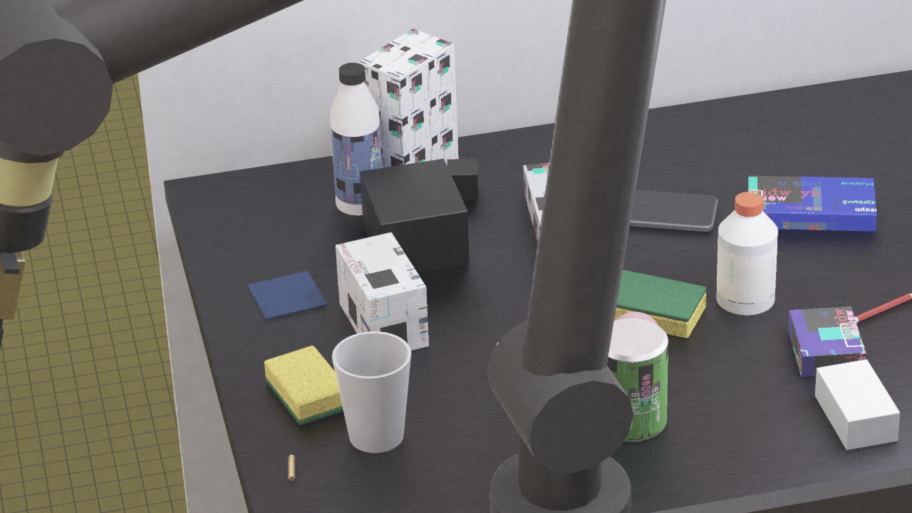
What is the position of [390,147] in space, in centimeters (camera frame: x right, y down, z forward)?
(-7.6, -12.7, 312.9)

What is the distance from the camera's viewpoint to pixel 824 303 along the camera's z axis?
295.8cm

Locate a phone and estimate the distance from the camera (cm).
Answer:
(673,211), 310.7 cm

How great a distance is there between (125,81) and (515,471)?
9.021ft

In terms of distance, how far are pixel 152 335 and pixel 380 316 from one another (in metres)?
1.746

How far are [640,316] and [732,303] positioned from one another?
14.0 cm

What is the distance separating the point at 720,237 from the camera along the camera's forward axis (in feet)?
9.561

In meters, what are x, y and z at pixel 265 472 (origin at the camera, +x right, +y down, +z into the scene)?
(-0.195, 0.221, 2.742)

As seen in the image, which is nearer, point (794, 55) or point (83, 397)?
point (794, 55)

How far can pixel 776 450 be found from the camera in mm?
2746

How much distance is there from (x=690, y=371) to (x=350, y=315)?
15.00 inches

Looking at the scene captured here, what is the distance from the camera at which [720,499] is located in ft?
8.809

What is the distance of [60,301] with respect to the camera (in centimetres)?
465.2

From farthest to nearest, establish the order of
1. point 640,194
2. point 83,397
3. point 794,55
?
point 83,397 → point 794,55 → point 640,194

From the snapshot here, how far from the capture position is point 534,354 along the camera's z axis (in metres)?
2.540

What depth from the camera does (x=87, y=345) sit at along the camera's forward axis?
4541mm

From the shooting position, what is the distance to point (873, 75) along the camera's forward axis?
3.442 m

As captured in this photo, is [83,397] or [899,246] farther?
[83,397]
